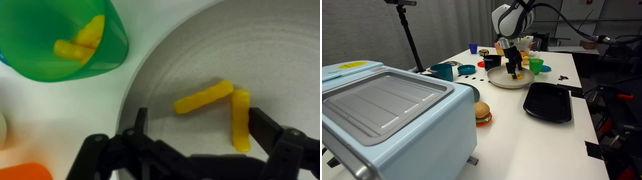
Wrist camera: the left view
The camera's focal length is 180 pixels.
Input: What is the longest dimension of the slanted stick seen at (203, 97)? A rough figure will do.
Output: 6 cm
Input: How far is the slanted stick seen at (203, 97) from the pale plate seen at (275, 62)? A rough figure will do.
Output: 7 cm
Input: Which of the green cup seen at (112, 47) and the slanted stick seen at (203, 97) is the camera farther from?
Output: the slanted stick
